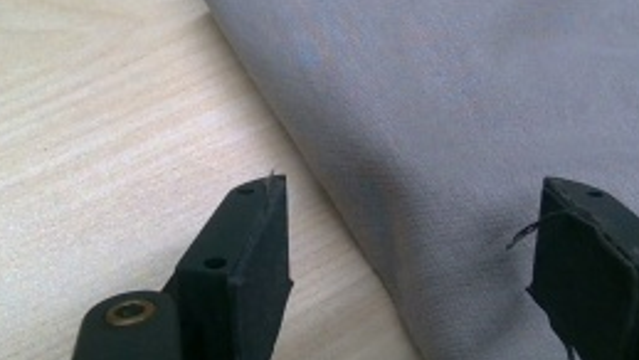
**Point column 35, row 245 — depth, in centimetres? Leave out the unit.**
12.4

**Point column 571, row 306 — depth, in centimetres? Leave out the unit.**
7.9

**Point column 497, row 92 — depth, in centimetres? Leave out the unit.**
11.8

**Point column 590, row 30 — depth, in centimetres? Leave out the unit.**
14.0

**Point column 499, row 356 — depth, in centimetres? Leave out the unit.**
8.8

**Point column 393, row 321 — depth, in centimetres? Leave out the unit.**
12.4

